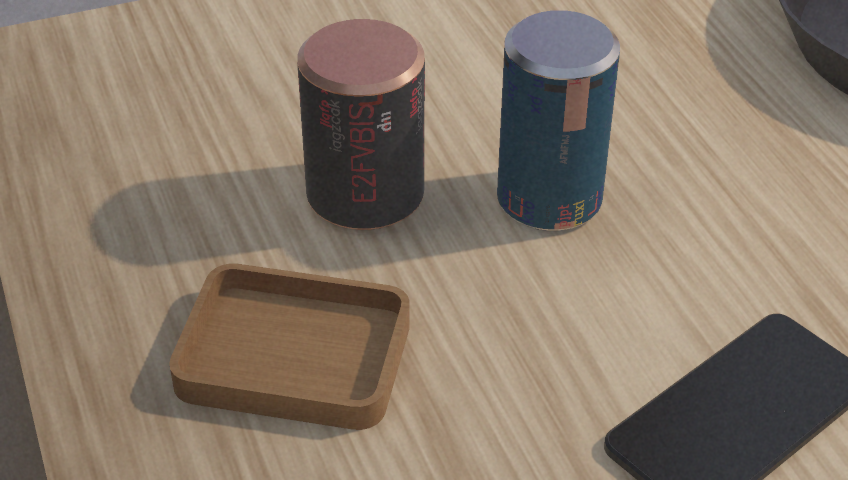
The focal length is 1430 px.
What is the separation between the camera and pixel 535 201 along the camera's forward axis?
85.9 centimetres

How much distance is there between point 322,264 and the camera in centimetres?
85.5

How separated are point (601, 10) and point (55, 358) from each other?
0.485 meters

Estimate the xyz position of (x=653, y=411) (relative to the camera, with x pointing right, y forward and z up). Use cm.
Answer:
(12.2, 76.1, -9.1)

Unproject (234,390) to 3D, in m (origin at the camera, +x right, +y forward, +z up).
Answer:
(-0.101, 0.759, -0.080)

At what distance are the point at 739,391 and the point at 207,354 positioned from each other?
0.292 meters

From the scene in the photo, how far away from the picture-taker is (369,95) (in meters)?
0.804

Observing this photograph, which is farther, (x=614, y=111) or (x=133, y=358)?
(x=614, y=111)

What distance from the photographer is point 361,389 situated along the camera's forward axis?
0.778m

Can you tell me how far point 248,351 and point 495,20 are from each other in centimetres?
36.5

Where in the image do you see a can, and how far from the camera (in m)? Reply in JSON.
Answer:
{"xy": [556, 118], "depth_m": 0.814}

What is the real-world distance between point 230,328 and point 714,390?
0.271 metres

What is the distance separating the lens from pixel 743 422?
755 mm

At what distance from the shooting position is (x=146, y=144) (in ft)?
3.079

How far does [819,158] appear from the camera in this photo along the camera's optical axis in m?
0.930

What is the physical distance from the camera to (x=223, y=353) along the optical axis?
798 millimetres

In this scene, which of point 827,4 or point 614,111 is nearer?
point 614,111
